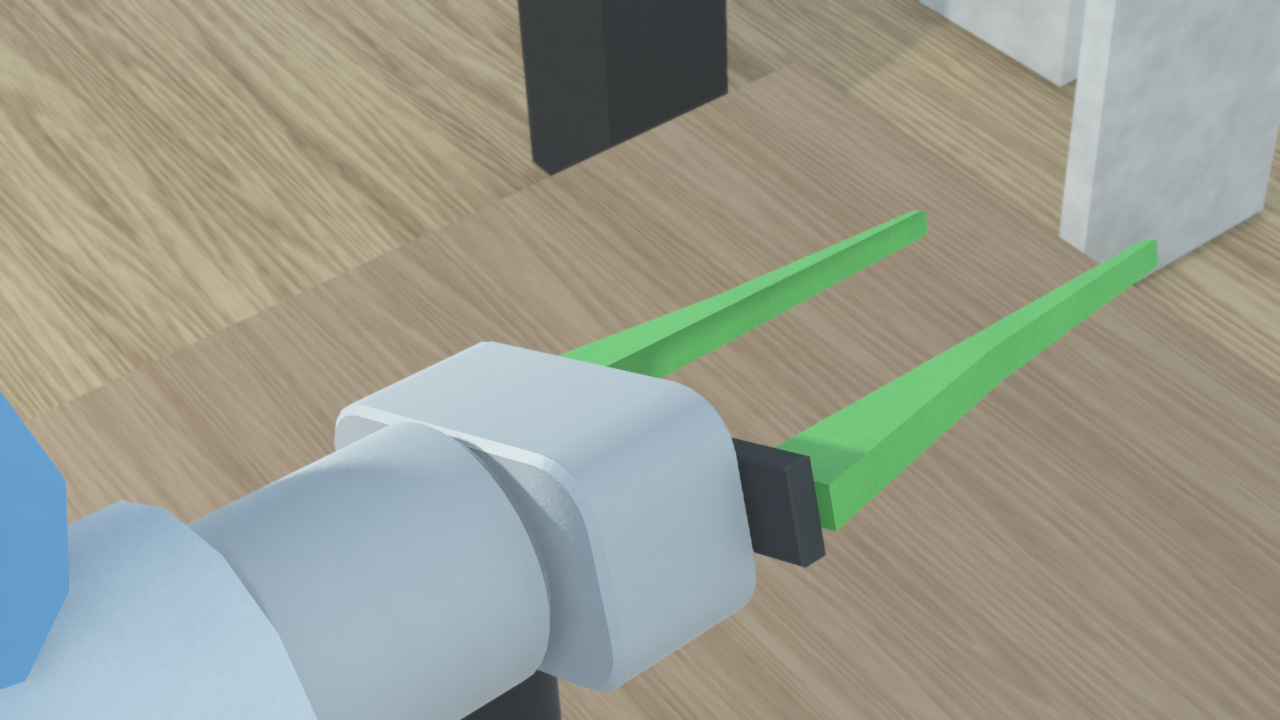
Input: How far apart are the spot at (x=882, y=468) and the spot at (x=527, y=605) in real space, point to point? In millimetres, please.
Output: Around 66 millimetres
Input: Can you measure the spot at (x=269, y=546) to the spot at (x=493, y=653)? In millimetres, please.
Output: Around 41 millimetres
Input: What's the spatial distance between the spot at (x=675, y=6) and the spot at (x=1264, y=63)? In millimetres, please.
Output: Around 566 millimetres
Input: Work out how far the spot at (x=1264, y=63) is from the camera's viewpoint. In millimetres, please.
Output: Around 1994 millimetres
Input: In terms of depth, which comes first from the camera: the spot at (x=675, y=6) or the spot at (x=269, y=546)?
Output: The spot at (x=269, y=546)
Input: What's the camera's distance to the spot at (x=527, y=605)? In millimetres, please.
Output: Around 333 millimetres
